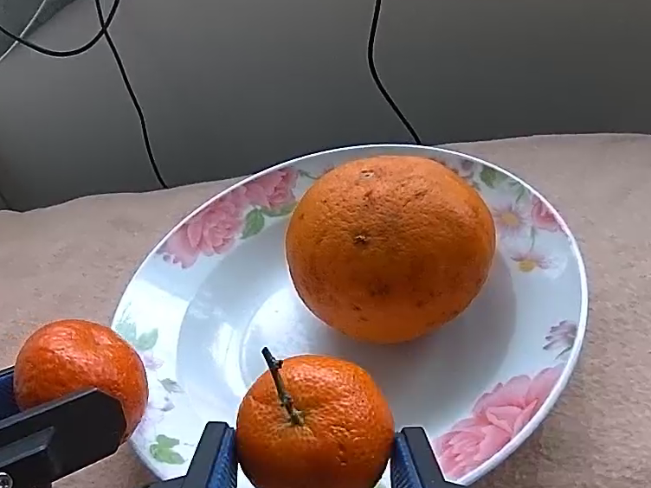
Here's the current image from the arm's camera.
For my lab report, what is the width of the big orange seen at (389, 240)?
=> 6.7 cm
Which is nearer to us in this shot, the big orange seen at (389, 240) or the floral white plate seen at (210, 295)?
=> the big orange
